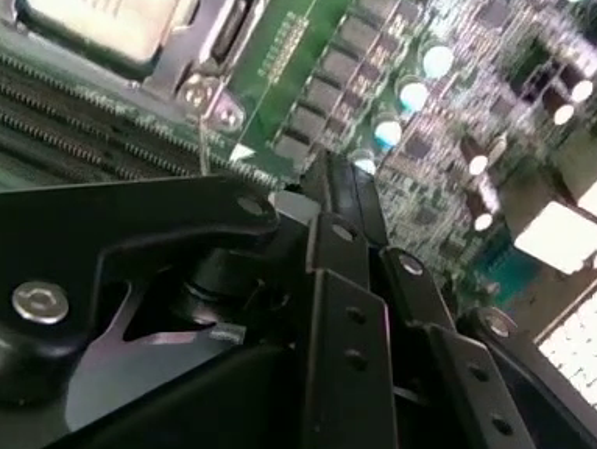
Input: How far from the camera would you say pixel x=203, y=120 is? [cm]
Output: about 19.8 cm
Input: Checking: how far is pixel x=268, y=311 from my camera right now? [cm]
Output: about 10.9 cm
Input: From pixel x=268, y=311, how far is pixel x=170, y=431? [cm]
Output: about 4.4 cm
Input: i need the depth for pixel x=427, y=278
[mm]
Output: about 124 mm
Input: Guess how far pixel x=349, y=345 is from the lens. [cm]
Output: about 8.3 cm
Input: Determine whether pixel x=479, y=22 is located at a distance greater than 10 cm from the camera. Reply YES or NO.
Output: YES
